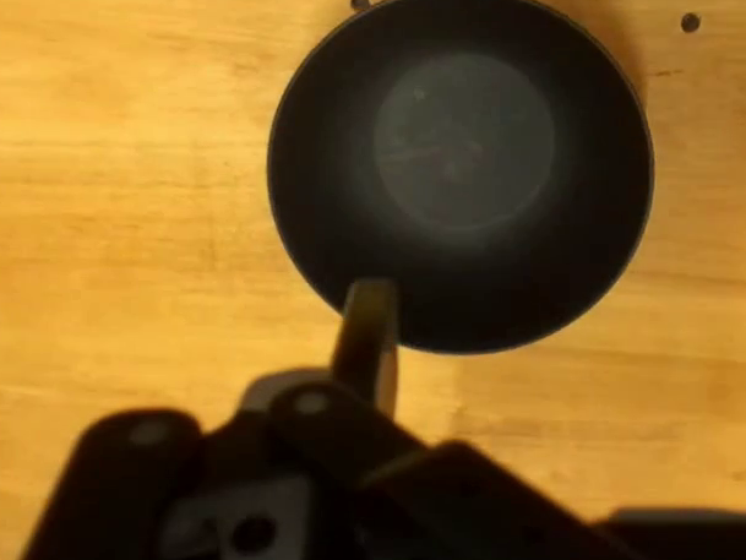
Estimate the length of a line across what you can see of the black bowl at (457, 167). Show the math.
Actual size: about 17.3 cm
Opposite edges: (290, 82), (632, 253)
Size in pixels = sqrt((632 - 290)^2 + (253 - 82)^2) = 382 px
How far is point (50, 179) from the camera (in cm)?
48.5
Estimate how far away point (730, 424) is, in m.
0.519
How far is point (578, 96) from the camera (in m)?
0.431
